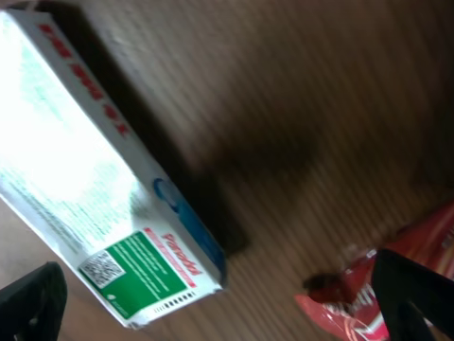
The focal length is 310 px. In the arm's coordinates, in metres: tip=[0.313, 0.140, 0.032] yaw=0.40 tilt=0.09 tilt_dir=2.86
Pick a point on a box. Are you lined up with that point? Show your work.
Box: at (13, 102)
Going straight down, the gripper lands at: (219, 212)
Gap right in the picture ≈ -0.071 m
Gap up in the picture ≈ 0.050 m
Picture right, in the arm's axes = (cos(yaw), sin(yaw)) = (cos(0.40), sin(0.40)) = (0.921, 0.389)
Picture up, in the arm's axes = (-sin(yaw), cos(yaw)) = (-0.389, 0.921)
Move = gap right · picture right + gap up · picture up = -0.071 · (0.921, 0.389) + 0.050 · (-0.389, 0.921) = (-0.085, 0.018) m
New position = tip + move = (0.313, 0.140) + (-0.085, 0.018) = (0.228, 0.158) m
Distance to move = √((-0.085)² + 0.018²) = 0.087 m
Lined up (within 0.02 m)? 0.087 ≥ 0.02, so no
